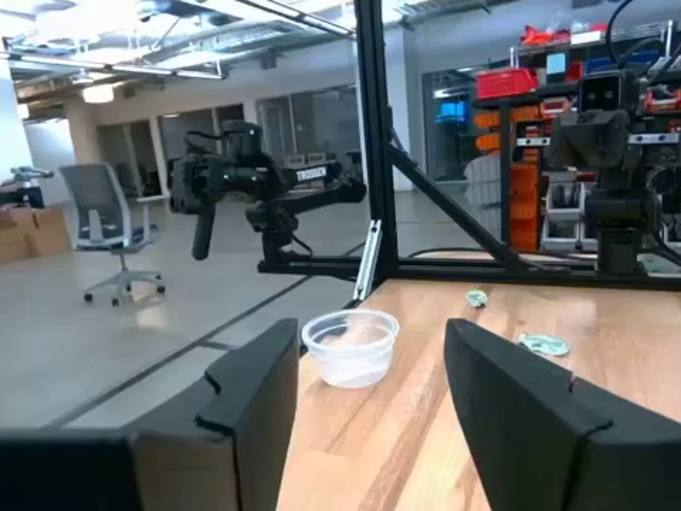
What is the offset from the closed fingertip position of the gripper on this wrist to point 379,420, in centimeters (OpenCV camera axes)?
(2.9, 13.2, 31.3)

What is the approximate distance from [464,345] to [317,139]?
18.097ft

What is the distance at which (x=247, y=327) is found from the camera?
9.692 ft

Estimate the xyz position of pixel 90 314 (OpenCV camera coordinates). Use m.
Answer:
(-1.883, 0.443, 3.373)

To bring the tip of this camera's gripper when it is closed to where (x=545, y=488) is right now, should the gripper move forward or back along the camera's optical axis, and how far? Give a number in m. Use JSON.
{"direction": "back", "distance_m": 0.042}

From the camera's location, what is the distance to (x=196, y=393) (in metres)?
0.068

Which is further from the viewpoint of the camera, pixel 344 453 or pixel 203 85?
pixel 203 85

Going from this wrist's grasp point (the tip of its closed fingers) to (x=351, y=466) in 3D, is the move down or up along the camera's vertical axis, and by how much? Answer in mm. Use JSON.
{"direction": "down", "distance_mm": 149}

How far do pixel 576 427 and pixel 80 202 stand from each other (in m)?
3.346

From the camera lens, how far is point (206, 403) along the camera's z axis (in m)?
0.064

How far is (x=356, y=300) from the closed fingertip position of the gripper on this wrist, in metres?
0.636

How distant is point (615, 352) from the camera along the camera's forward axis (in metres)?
0.500

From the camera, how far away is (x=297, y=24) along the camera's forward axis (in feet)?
16.992

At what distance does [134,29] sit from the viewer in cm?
488.4

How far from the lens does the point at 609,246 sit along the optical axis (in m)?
0.679

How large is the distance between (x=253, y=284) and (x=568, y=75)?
2604mm

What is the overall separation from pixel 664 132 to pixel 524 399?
58.3cm

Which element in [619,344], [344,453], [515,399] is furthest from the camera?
[619,344]

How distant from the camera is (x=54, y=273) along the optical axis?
466.7cm

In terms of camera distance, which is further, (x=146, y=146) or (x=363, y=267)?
(x=146, y=146)

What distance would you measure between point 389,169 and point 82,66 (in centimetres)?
551.4

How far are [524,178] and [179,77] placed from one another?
424.6cm

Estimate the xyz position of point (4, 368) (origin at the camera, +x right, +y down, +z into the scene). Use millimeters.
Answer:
(-1956, 657, 2584)

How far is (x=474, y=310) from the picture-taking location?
65.1 centimetres

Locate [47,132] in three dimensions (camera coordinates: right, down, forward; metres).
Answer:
(-3.378, -1.414, 5.166)

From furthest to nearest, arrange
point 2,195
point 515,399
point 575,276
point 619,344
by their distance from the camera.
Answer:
point 2,195
point 575,276
point 619,344
point 515,399

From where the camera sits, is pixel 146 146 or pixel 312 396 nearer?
pixel 312 396
